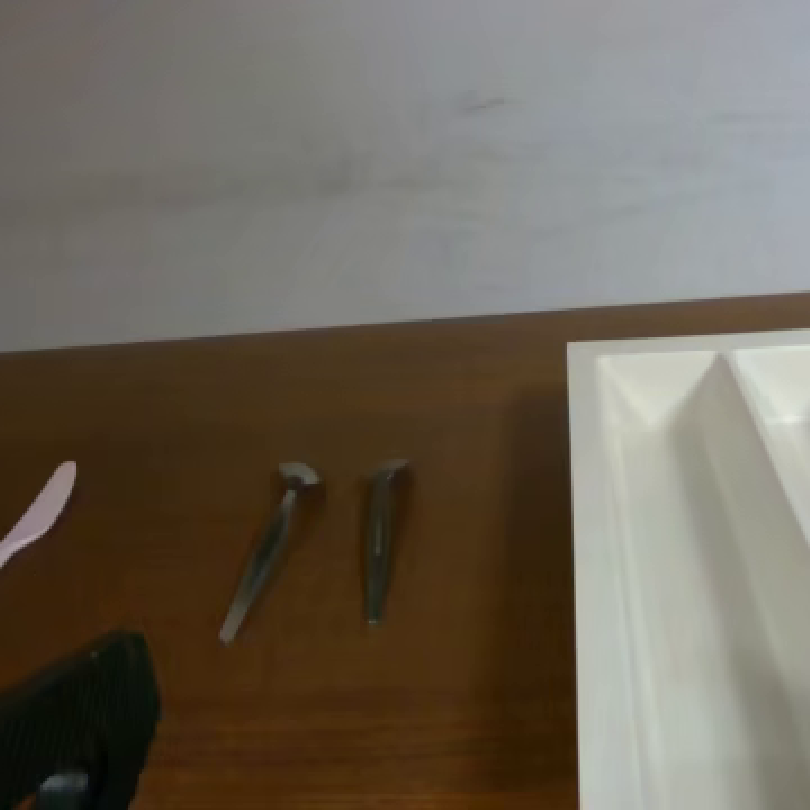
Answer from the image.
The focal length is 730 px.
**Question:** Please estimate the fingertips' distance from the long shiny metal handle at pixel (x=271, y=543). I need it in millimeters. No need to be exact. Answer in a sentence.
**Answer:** That's about 311 mm.

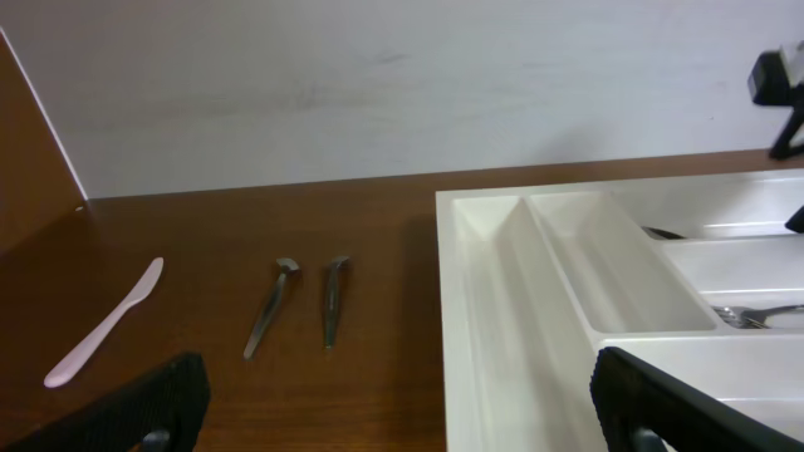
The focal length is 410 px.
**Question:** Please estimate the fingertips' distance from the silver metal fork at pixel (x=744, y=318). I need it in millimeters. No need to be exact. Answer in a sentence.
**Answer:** That's about 345 mm.

